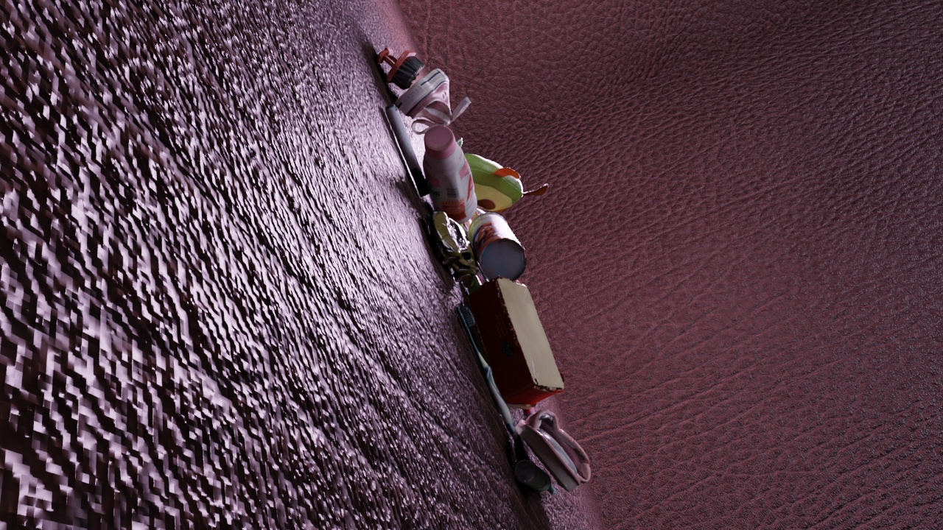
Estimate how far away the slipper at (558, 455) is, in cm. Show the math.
Edges: (529, 415), (584, 483)
Actual size across the view ≈ 11.4 cm
Apparent size = sqrt((584 - 529)^2 + (483 - 415)^2) = 87 px
Focal length ≈ 680 px
Distance = focal length * actual size / apparent size = 680 * 11.4 / 87 = 89.1 cm
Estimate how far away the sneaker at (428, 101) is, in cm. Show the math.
Edges: (402, 114), (445, 73)
Actual size across the view ≈ 10.2 cm
Apparent size = sqrt((445 - 402)^2 + (114 - 73)^2) = 59 px
Distance = focal length * actual size / apparent size = 680 * 10.2 / 59 = 117.6 cm
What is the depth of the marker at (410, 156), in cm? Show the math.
Edges: (389, 106), (426, 195)
Actual size across the view ≈ 13.3 cm
Apparent size = sqrt((426 - 389)^2 + (195 - 106)^2) = 96 px
Distance = focal length * actual size / apparent size = 680 * 13.3 / 96 = 94.2 cm
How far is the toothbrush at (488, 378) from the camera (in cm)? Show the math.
Edges: (460, 304), (515, 435)
Actual size across the view ≈ 17.6 cm
Apparent size = sqrt((515 - 460)^2 + (435 - 304)^2) = 142 px
Distance = focal length * actual size / apparent size = 680 * 17.6 / 142 = 84.3 cm
